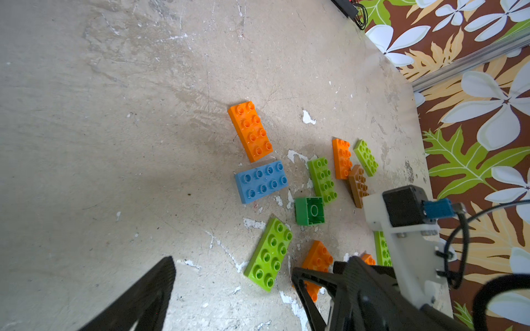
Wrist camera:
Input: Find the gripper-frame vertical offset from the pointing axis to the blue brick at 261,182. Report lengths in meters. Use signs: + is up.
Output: -0.025
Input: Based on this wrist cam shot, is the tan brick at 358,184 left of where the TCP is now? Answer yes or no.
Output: No.
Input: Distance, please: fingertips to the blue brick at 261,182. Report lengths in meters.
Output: 0.118
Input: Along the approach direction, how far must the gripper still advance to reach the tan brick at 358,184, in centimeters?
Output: 19.1
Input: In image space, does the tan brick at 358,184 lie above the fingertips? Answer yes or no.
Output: Yes.
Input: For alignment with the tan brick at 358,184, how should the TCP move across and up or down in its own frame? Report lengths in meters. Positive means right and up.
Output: [0.156, -0.078]
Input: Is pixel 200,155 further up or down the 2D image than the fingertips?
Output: Up.
